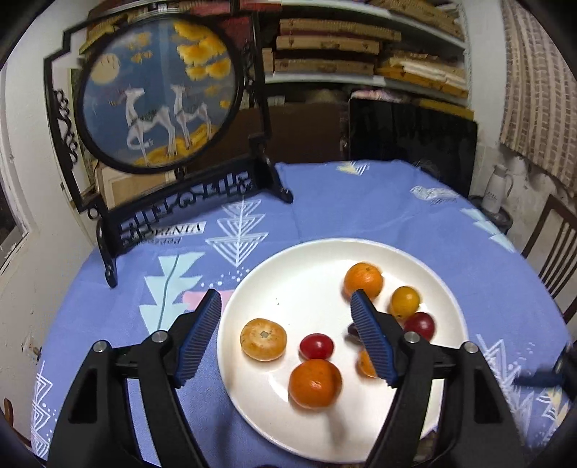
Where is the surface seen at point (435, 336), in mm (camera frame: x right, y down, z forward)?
(166, 111, 186)

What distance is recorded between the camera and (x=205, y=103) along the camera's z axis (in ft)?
1.050

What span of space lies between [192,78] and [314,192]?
0.344 m

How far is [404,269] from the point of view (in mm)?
252

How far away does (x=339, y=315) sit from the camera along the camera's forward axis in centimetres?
23.1

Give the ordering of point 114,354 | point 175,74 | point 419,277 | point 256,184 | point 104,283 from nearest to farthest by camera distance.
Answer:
1. point 114,354
2. point 419,277
3. point 175,74
4. point 104,283
5. point 256,184

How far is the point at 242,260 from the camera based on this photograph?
1.048ft

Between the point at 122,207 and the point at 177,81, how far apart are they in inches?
9.39

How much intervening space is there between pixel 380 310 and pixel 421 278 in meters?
0.069

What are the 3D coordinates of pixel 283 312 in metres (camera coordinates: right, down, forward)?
(-0.002, 0.085, 0.239)

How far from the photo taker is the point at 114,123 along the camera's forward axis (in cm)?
24.0

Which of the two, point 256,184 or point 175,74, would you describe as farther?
point 256,184

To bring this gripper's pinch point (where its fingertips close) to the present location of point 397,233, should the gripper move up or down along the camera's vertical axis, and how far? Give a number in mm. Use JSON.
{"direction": "up", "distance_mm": 41}

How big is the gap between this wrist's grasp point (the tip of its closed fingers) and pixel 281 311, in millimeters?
119

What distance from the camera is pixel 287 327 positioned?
0.736ft

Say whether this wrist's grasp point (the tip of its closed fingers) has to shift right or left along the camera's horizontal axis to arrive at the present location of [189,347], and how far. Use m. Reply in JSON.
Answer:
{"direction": "left", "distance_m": 0.038}

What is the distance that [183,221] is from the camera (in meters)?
0.415

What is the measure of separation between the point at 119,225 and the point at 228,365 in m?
0.324

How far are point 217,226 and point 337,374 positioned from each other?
328 mm

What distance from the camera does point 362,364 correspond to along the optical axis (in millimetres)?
166

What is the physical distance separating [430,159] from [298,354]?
4.344ft

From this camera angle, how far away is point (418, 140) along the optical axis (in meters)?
0.990

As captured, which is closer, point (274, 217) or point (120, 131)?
point (120, 131)

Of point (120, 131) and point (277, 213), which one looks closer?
point (120, 131)

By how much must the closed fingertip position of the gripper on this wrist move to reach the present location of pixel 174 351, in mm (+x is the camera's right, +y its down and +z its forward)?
(-42, 9, -62)

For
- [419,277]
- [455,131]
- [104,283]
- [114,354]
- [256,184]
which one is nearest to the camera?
[114,354]

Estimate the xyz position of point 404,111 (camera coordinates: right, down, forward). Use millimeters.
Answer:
(628, -661, 908)
